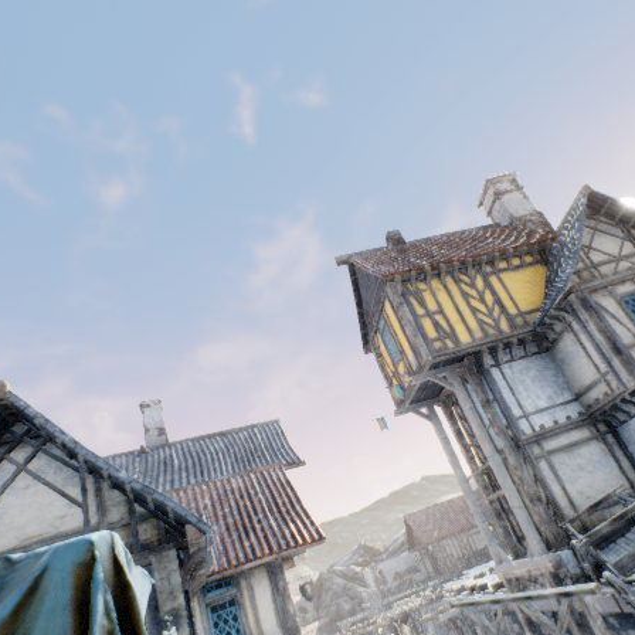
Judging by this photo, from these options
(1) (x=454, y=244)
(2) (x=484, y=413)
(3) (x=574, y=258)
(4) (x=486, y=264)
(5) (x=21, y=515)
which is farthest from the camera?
(1) (x=454, y=244)

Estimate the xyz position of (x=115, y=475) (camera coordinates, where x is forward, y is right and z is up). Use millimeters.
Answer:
(6816, -3016, -2413)

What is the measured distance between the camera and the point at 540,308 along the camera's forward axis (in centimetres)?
1439

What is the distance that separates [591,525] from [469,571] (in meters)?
24.7

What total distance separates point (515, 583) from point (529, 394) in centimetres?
569

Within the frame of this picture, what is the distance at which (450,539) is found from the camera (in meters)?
37.2

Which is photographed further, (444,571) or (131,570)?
(444,571)

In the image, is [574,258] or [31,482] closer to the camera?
[31,482]

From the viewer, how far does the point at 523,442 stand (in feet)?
40.6

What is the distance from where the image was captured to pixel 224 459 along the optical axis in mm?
18898

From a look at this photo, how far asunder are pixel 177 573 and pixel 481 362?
10530 millimetres

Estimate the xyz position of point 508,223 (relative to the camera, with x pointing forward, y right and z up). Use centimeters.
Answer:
(1884, 797, 381)

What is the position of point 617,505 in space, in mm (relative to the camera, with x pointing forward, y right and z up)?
(11509, 8274, -5194)

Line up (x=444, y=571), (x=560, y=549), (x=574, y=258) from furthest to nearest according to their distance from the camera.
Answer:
(x=444, y=571), (x=574, y=258), (x=560, y=549)

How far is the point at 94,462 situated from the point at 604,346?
40.1ft

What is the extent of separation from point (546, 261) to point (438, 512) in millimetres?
32362

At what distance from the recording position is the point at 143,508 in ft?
23.8

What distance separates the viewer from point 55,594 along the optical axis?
3286 millimetres

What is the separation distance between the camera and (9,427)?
763 cm

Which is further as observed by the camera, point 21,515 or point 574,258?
point 574,258

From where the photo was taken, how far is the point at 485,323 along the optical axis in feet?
45.9

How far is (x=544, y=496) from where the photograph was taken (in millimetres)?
11759

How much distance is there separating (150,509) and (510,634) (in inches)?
538
